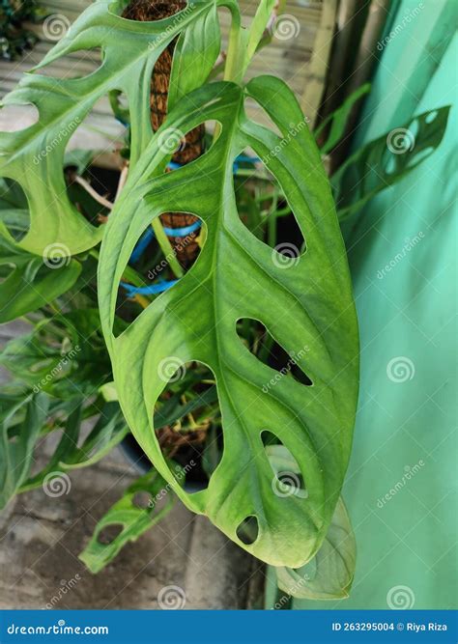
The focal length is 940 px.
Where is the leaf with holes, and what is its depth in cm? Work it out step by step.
Location: (234, 296)
Endpoints: (211, 84), (276, 563)
Apparent span = √((276 − 211)² + (563 − 84)²) = 483 px
Actual span ≈ 30.0 cm
Depth = focal length × actual span ÷ apparent span = 940 × 30.0 ÷ 483 = 58.4 cm
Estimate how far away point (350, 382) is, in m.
0.577
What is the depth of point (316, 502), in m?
0.583
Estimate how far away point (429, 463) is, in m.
0.723
